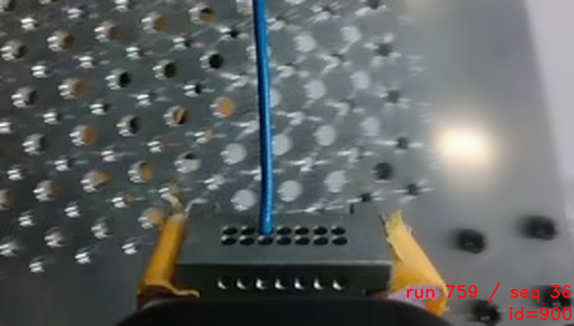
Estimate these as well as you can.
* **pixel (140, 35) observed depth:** 24.2 centimeters
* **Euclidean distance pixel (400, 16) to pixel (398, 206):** 7.9 centimeters
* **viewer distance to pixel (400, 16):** 24.4 centimeters
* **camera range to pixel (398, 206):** 24.7 centimeters
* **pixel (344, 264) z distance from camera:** 10.9 centimeters
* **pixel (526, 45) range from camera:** 24.5 centimeters
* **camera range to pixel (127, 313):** 24.7 centimeters
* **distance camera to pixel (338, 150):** 24.5 centimeters
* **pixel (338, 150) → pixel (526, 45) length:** 8.9 centimeters
